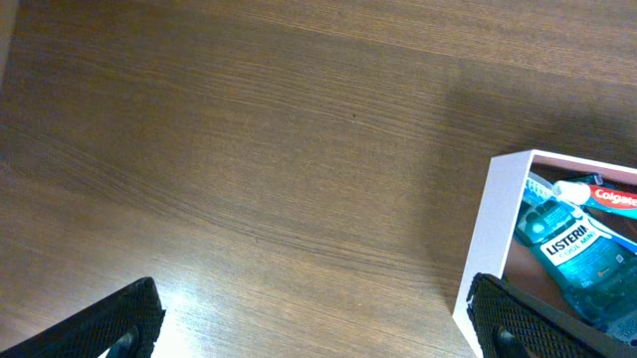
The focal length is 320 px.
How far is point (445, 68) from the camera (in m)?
0.376
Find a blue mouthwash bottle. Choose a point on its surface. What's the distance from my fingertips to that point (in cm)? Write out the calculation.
Where the fingertips would meet: at (316, 294), depth ≈ 9.5 cm
Blue mouthwash bottle: at (589, 264), depth ≈ 31.5 cm
Ahead = object depth - fingertip depth = 31.5 - 9.5 = 22.0 cm
Right of the fingertips ≈ 26.7 cm
Down from the fingertips ≈ 5.0 cm
Total distance = √(ahead² + right² + down²) = √(22.0² + 26.7² + 5.0²) = 35.0 cm
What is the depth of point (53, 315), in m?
0.453
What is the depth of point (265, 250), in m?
0.406
